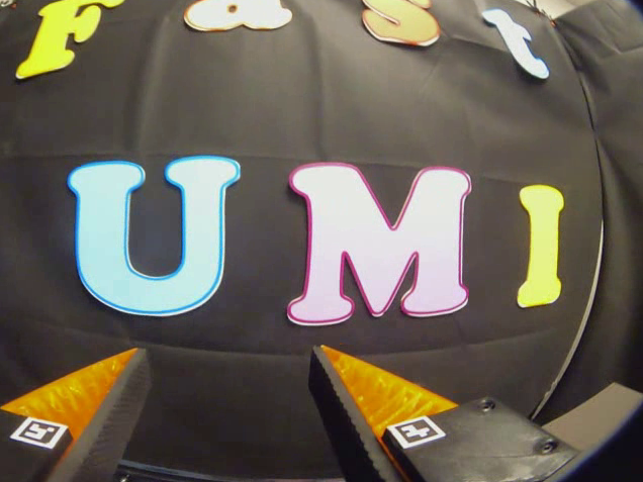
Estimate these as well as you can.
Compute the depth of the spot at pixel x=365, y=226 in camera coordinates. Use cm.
approx. 58.3 centimetres

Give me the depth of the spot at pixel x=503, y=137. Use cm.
approx. 63.8 centimetres

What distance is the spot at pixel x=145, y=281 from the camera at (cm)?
approx. 50.9 centimetres

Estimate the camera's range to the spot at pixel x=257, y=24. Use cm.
approx. 56.2 centimetres

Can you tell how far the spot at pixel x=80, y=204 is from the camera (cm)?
approx. 48.9 centimetres

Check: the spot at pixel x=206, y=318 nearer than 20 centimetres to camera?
no

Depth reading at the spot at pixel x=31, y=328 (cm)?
approx. 45.7 centimetres

